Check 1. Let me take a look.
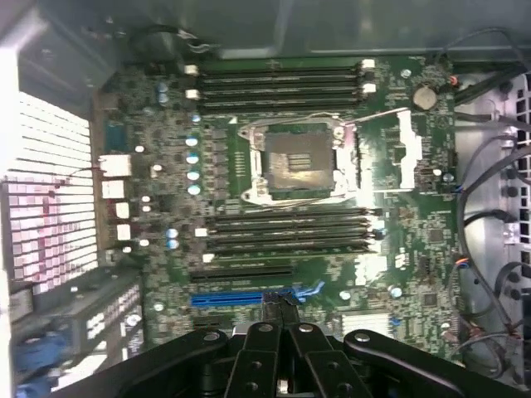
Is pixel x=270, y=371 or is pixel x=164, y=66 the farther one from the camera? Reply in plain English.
In terms of distance to the camera, between pixel x=270, y=371 and pixel x=164, y=66 the larger belongs to pixel x=164, y=66.
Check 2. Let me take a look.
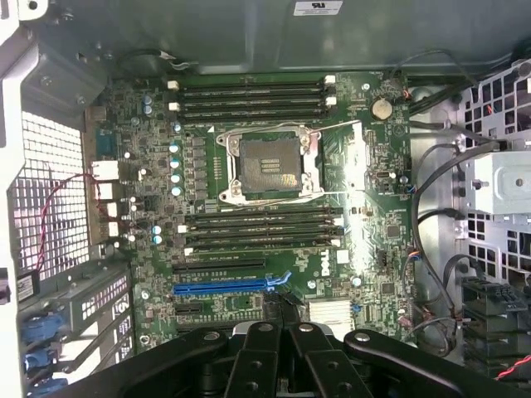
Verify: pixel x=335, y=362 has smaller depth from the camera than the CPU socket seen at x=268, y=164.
Yes
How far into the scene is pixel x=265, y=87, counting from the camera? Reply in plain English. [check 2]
Pixel x=265, y=87 appears at a camera distance of 31.5 cm.
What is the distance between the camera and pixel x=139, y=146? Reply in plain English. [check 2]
The camera sees pixel x=139, y=146 at a depth of 31.5 cm.
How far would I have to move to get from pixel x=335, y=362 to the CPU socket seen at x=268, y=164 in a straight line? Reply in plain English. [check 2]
From pixel x=335, y=362 to the CPU socket seen at x=268, y=164 it is 24.9 cm.
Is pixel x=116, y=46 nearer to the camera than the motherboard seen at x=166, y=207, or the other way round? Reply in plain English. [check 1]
Measured from the camera, the closer of the motherboard seen at x=166, y=207 and pixel x=116, y=46 is pixel x=116, y=46.
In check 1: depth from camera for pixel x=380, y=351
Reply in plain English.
The distance from the camera to pixel x=380, y=351 is 9.3 cm.
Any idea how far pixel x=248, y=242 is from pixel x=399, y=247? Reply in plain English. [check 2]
Pixel x=248, y=242 and pixel x=399, y=247 sit about 15.4 cm from each other.
